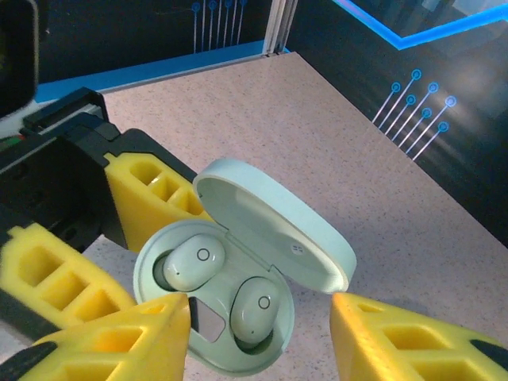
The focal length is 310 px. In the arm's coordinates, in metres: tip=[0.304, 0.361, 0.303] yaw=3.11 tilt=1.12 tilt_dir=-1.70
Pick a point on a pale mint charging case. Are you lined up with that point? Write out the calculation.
Pale mint charging case: pixel (239, 349)
Spot straight below the gripper: (255, 314)
Gap right in the image ≈ -0.004 m
Gap up in the image ≈ -0.008 m
Image right, in the arm's axes = (cos(yaw), sin(yaw)) = (cos(3.11), sin(3.11)) = (-1.000, 0.032)
Image up, in the arm's axes = (-sin(yaw), cos(yaw)) = (-0.032, -1.000)
Move = gap right × image right + gap up × image up = -0.004 × (-1.000, 0.032) + (-0.008) × (-0.032, -1.000) = (0.004, 0.008) m
New position = tip + move = (0.304, 0.361) + (0.004, 0.008) = (0.308, 0.369) m
Distance to move = √(0.004² + 0.008²) = 0.009 m
Lined up (within 0.02 m)? 0.009 < 0.02, so yes
